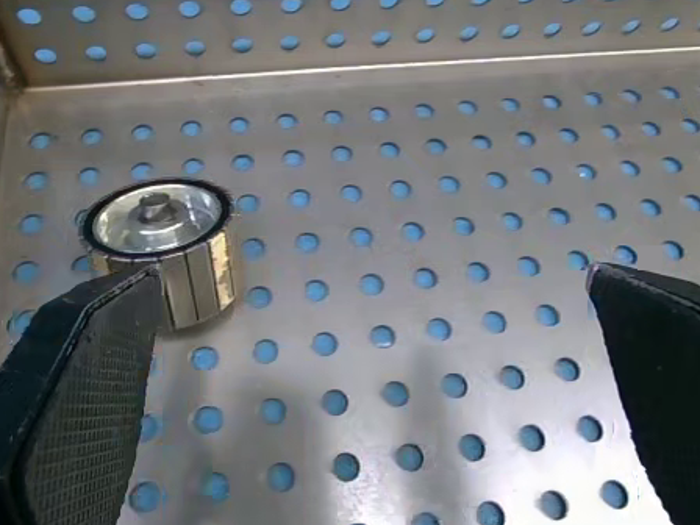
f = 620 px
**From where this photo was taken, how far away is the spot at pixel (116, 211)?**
Approximately 150 mm

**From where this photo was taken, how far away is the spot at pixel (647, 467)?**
Approximately 89 mm

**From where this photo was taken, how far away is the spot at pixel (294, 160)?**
Approximately 189 mm

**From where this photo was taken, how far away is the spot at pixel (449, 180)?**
Approximately 192 mm

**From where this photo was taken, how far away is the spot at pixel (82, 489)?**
Approximately 67 mm

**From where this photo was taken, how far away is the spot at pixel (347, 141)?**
Approximately 193 mm

